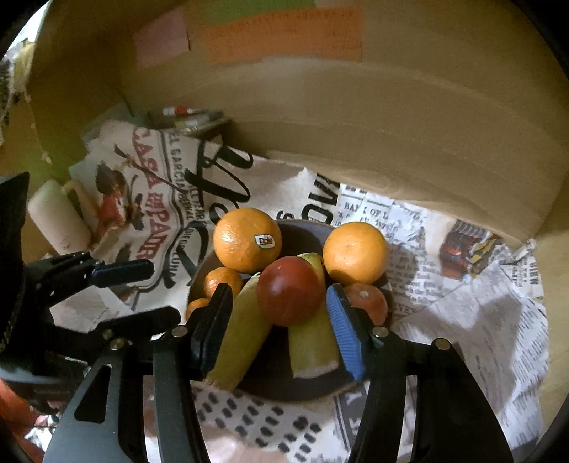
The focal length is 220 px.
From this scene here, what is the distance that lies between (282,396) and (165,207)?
0.262 meters

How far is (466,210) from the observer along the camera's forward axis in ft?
0.689

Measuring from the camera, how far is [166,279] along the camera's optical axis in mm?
235

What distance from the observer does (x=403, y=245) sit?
251mm

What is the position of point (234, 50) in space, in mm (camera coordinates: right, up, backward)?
(-56, 237, -202)

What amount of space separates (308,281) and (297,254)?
0.100m

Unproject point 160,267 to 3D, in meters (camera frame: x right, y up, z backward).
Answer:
(-0.150, -0.040, -0.246)

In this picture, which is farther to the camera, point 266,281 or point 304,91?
point 304,91

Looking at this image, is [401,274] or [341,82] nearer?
[341,82]

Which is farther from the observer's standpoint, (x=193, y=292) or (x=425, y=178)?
(x=425, y=178)

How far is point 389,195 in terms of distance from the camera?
0.260 meters

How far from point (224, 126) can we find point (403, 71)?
25.1cm

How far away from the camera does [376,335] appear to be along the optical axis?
72 millimetres

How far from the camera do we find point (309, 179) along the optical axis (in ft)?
0.872

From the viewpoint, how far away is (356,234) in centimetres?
18.6

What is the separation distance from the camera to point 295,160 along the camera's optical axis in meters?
0.294

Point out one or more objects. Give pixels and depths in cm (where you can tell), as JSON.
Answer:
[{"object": "white roll", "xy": [57, 221]}, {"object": "wooden back wall", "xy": [391, 135], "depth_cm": 20.9}, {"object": "red apple", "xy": [290, 290], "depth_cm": 13.7}, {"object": "dark round plate", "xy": [306, 386], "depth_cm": 14.0}]

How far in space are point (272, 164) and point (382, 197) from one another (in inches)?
5.80
